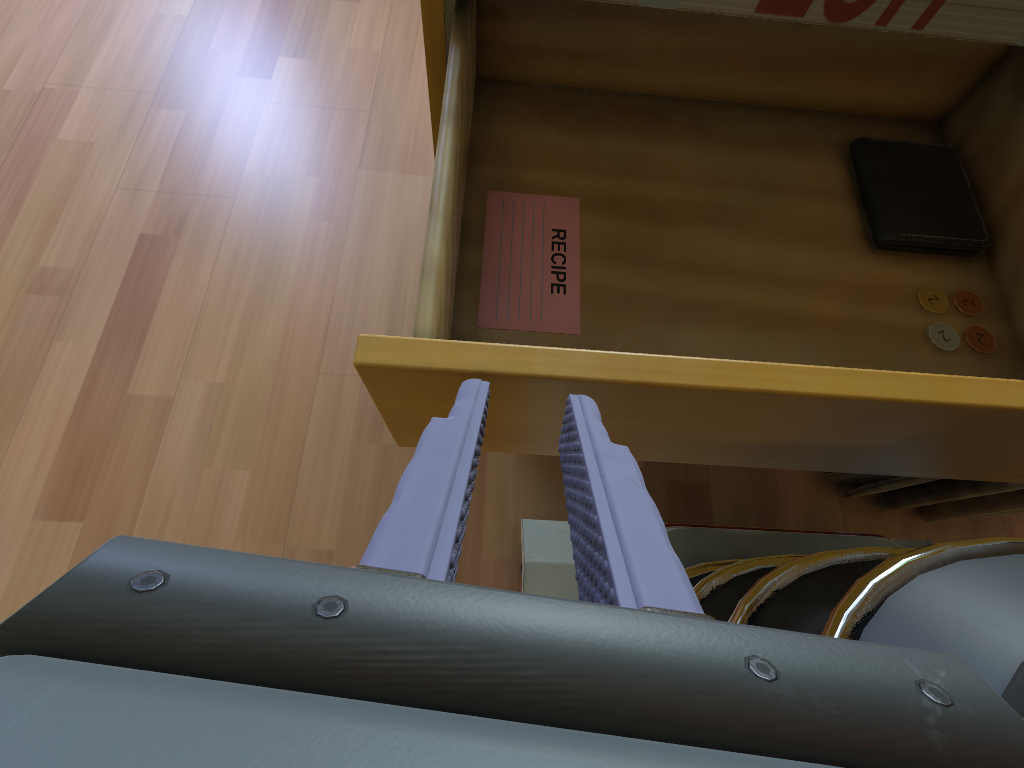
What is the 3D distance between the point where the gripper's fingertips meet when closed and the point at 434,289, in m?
0.098

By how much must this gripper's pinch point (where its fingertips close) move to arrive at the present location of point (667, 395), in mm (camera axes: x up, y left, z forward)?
(7, -68, 32)

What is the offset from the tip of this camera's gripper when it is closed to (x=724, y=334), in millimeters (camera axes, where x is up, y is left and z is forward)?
(50, -156, 179)

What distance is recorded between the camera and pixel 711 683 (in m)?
0.065

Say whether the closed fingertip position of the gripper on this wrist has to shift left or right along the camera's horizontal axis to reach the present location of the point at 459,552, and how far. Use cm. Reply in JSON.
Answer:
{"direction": "left", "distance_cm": 1.8}

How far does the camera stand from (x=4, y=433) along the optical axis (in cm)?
69.8

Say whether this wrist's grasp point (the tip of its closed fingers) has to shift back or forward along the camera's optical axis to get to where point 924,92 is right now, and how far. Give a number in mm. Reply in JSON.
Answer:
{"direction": "forward", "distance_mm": 254}

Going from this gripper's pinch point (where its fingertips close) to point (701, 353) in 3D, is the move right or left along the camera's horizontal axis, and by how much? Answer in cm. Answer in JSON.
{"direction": "right", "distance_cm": 13.6}

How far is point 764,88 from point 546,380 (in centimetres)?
41.7

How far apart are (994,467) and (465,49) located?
44.7 centimetres

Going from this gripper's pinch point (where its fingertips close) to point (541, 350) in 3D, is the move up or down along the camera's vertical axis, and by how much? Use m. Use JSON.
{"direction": "up", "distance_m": 0.028}

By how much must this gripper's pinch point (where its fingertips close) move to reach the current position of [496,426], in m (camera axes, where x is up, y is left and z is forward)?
(-0.012, 0.014, 0.090)

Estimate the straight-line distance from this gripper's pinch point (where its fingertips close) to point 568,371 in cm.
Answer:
3.4

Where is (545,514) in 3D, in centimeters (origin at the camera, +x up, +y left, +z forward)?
(-18.2, -4.7, 71.0)

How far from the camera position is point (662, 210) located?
42.6 cm

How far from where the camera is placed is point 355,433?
2.405 feet

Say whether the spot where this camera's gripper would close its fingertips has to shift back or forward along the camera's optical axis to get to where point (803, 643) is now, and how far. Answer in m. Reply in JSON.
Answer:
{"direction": "back", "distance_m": 0.133}

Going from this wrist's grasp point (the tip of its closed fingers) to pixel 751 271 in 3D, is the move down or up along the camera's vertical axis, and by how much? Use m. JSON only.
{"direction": "up", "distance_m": 0.103}

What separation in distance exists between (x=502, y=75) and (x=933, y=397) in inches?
16.51

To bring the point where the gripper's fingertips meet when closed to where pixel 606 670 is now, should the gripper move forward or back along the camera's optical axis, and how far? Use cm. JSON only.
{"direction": "back", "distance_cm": 14.3}
